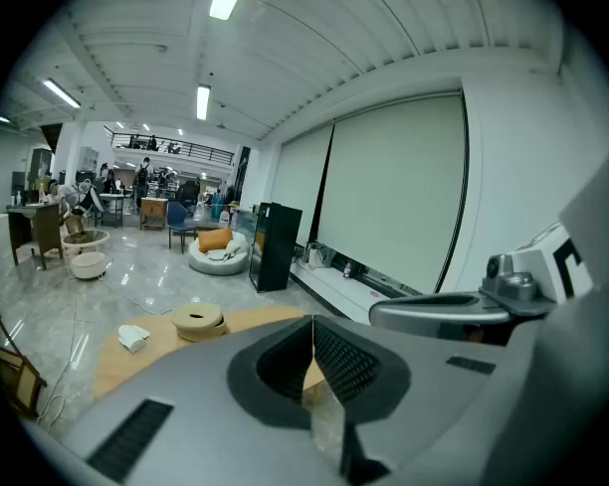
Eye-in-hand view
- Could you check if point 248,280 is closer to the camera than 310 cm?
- yep
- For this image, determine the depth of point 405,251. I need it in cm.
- 118 cm
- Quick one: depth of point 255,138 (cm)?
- 359 cm
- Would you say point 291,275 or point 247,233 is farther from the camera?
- point 247,233
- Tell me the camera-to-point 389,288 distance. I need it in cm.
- 144 cm
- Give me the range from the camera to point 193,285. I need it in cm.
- 147 cm
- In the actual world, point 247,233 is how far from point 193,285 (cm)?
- 187 cm
